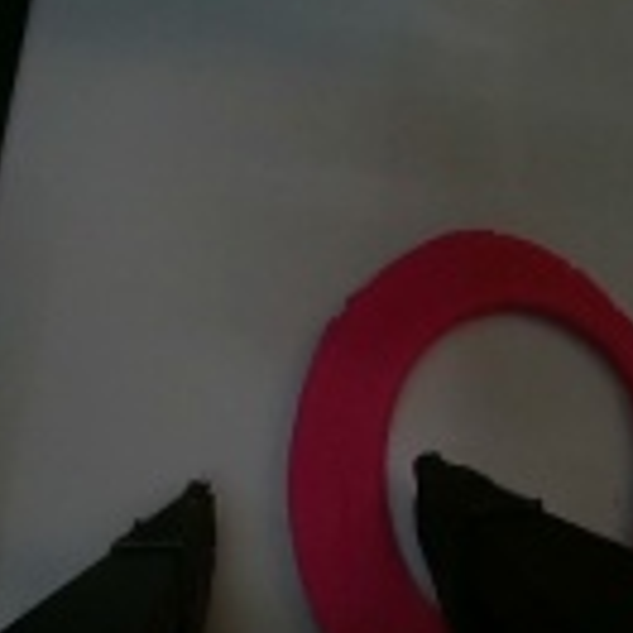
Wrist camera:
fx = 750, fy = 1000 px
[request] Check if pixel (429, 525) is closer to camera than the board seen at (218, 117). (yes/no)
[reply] yes
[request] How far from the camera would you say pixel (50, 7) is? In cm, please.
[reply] 17.6 cm
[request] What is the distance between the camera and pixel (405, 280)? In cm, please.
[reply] 15.7 cm
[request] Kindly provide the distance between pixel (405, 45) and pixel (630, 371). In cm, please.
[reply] 7.5 cm
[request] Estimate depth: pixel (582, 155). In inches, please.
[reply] 6.8 in
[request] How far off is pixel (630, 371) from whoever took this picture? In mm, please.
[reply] 156 mm
